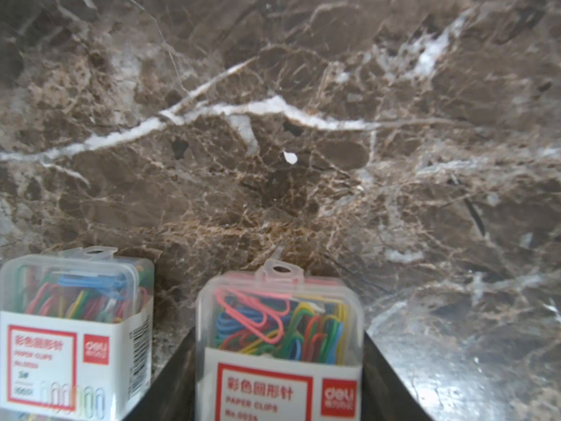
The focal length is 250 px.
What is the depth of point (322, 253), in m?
0.107
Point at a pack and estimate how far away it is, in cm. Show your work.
Position in the image: (280, 329)
Edge pixels: (196, 339), (363, 341)
Size in pixels = sqrt((363 - 196)**2 + (341 - 339)**2) = 167 px
Physical size ~ 5.2 cm
Distance from the camera = focal length * physical size / size in pixels = 250 * 5.2 / 167 = 7.8 cm
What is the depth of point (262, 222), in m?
0.108
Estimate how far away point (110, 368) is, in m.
0.090
